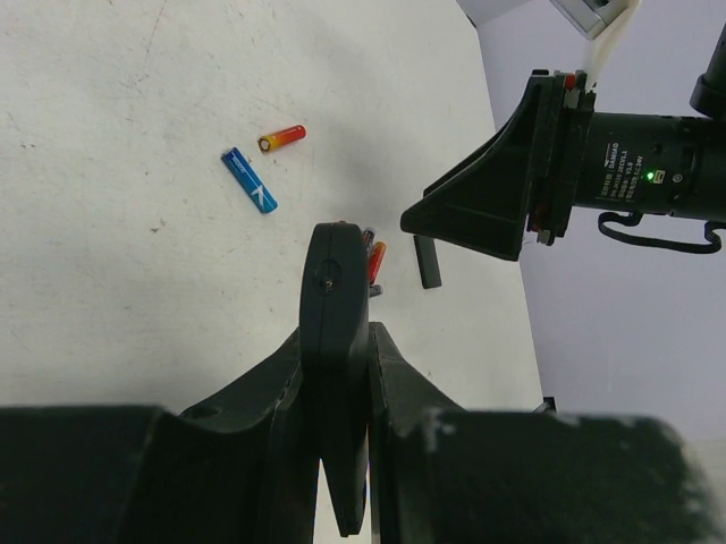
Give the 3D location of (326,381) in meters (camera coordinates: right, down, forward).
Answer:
(-0.007, 0.021, 0.088)

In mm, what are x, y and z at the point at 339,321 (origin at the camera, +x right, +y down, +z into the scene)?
(-4, 9, 86)

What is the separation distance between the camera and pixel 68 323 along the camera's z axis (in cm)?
17.8

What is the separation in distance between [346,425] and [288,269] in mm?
202

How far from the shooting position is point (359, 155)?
0.39 meters

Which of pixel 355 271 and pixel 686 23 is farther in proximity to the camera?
pixel 686 23

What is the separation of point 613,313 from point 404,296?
0.49 meters

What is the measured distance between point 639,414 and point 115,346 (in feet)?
2.55

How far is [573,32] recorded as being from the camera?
2.573 feet

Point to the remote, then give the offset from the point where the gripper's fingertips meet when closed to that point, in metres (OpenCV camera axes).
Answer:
[428,262], offset (0.075, -0.032, 0.311)

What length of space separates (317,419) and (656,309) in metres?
0.77

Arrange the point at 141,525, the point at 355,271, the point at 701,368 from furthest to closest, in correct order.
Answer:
the point at 701,368
the point at 355,271
the point at 141,525

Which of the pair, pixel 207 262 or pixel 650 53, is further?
pixel 650 53

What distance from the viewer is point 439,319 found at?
0.47 meters

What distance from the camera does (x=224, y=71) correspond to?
0.27 metres

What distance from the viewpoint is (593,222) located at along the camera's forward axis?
0.75 meters

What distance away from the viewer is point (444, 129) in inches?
23.09

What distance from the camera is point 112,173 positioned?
203mm
